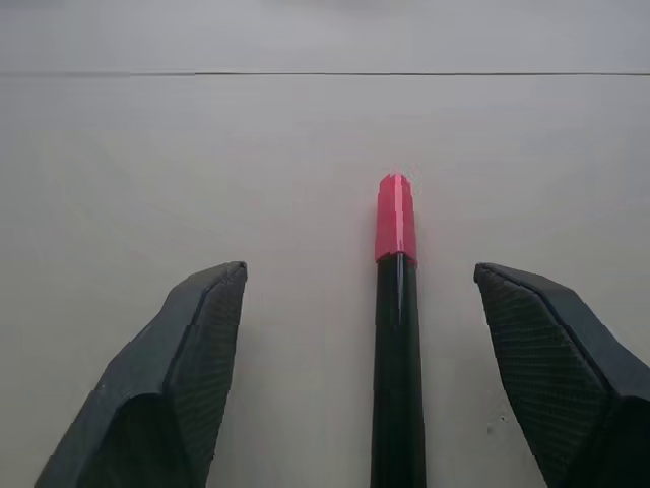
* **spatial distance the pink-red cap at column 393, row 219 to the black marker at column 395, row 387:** 4.9 centimeters
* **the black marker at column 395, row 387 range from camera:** 9.1 centimeters
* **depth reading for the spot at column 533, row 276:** 8.5 centimeters
